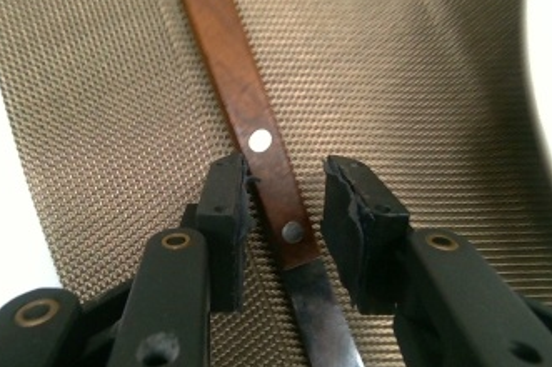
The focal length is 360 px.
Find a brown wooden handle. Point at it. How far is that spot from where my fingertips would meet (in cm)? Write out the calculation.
Where the fingertips would meet: at (280, 186), depth ≈ 11.2 cm
Brown wooden handle: at (207, 0), depth ≈ 11.1 cm
Ahead = object depth - fingertip depth = 11.1 - 11.2 = -0.1 cm
Right of the fingertips ≈ -2.2 cm
Down from the fingertips ≈ -5.7 cm
Total distance = sqrt(ahead^2 + right^2 + down^2) = sqrt((-0.1)^2 + (-2.2)^2 + (-5.7)^2) = 6.1 cm
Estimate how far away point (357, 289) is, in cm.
7.8
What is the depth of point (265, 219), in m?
0.108
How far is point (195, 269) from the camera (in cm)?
6.2
